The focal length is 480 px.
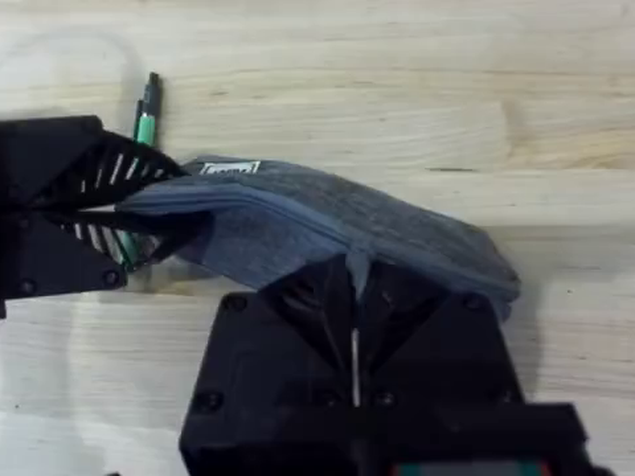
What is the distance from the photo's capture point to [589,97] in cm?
29.2

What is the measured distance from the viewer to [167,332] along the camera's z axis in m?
0.347

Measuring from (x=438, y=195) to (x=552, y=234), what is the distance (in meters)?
0.074

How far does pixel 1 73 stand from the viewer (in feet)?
1.324

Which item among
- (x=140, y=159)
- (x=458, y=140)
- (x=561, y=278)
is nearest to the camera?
(x=140, y=159)

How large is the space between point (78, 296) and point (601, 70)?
15.35 inches

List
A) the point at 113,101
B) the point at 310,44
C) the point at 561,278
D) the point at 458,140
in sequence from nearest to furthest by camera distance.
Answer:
1. the point at 561,278
2. the point at 458,140
3. the point at 310,44
4. the point at 113,101

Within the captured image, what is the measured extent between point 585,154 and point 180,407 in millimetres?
313

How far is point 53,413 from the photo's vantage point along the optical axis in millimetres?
362

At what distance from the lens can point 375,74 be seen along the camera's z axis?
1.075 feet

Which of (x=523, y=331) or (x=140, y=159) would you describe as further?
(x=523, y=331)

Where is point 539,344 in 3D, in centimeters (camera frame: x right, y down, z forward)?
(13.5, 6.5, 28.6)

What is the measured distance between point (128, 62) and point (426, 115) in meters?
0.229

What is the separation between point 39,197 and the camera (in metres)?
0.241

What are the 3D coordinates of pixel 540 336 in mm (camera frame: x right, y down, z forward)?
(136, 60, 286)

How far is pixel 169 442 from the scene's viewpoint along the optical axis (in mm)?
338

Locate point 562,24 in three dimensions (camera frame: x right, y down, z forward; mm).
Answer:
(159, -138, 300)

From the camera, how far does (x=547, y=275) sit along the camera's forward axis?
289 millimetres

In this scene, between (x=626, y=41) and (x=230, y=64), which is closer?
(x=626, y=41)

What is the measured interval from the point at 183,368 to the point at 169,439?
0.048 metres

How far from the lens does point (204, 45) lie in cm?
36.2

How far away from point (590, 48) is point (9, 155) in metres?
0.334

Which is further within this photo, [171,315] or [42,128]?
[171,315]
